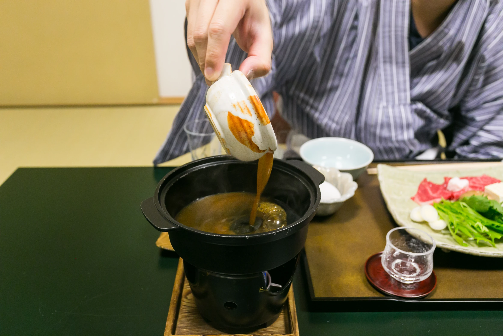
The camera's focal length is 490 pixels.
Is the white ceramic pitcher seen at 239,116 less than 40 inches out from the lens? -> Yes.
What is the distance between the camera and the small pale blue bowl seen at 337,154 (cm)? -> 90.3 centimeters.
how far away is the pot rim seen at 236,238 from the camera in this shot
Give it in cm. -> 43.8 centimeters.
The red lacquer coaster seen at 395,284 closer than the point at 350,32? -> Yes.
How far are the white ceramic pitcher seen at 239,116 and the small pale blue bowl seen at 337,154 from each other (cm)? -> 47.6 centimeters.
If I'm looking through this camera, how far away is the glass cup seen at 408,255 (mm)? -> 593 millimeters.
